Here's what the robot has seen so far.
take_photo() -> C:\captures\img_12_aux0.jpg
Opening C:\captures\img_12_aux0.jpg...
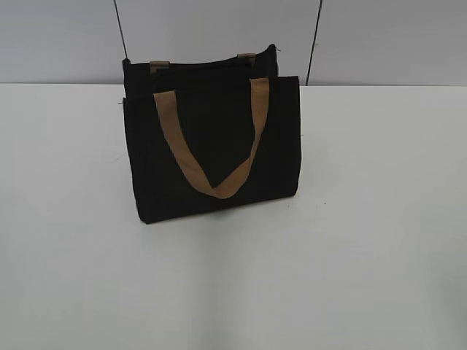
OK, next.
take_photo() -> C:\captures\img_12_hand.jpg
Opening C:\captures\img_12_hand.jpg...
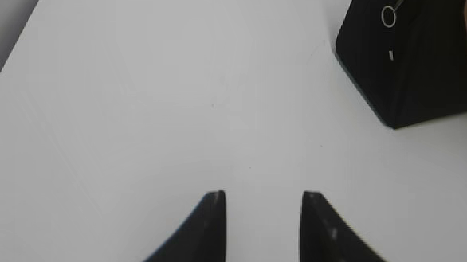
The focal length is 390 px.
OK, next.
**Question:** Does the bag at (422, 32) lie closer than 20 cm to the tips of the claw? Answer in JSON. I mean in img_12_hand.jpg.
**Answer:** {"result": false}

